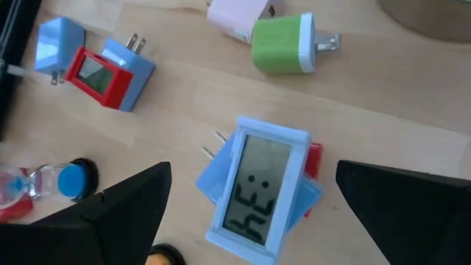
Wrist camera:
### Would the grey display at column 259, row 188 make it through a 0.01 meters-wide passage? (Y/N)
N.

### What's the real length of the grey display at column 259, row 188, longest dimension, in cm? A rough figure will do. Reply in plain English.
In the real world, the longest dimension of the grey display at column 259, row 188 is about 5 centimeters.

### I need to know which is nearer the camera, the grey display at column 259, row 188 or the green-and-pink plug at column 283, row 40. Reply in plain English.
The grey display at column 259, row 188 and the green-and-pink plug at column 283, row 40 differ in depth, and the closer of them is the grey display.

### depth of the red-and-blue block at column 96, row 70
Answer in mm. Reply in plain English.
The red-and-blue block at column 96, row 70 is at a depth of 207 millimeters.

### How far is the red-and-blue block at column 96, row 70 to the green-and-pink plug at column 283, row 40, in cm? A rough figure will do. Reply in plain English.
The segment joining the red-and-blue block at column 96, row 70 and the green-and-pink plug at column 283, row 40 has a length of 16 centimeters.

